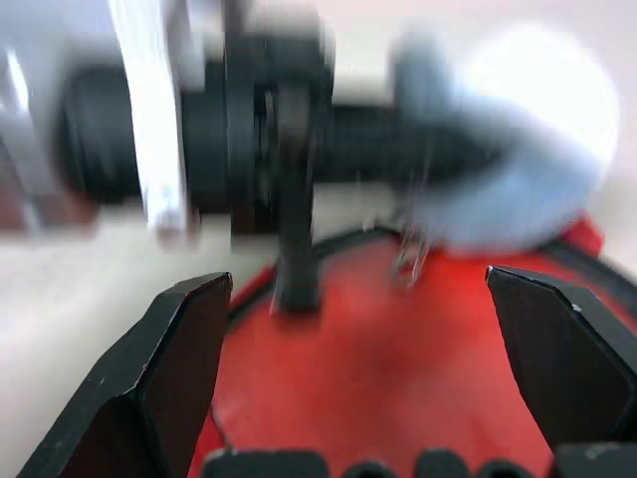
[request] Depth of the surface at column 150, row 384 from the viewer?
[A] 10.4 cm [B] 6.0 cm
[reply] B
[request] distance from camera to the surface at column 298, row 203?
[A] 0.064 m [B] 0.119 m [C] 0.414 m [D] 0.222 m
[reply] B
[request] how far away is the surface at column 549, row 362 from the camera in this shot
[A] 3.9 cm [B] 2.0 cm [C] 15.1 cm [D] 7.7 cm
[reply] D
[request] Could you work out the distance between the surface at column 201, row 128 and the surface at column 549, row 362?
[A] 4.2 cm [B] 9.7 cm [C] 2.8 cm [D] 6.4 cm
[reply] B
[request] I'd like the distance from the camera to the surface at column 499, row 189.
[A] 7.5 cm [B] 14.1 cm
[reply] B
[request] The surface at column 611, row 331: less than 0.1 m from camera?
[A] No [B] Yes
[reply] B
